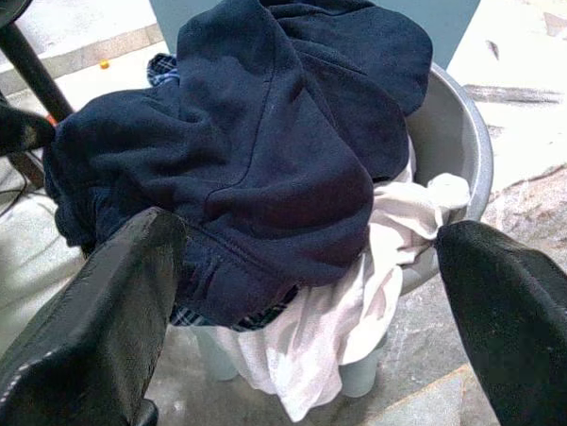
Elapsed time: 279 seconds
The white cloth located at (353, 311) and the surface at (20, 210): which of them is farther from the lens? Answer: The surface at (20, 210)
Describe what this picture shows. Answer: A gripper with two dark fingers is over a grey basin holding a navy garment and a white cloth, with bits of plaid fabric showing.
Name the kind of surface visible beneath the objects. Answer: A pale stone or tiled floor.
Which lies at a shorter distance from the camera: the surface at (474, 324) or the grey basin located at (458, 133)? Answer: The surface at (474, 324)
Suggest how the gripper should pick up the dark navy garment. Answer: Pinch a fold and lift gently.
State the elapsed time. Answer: The elapsed time is 279 seconds.
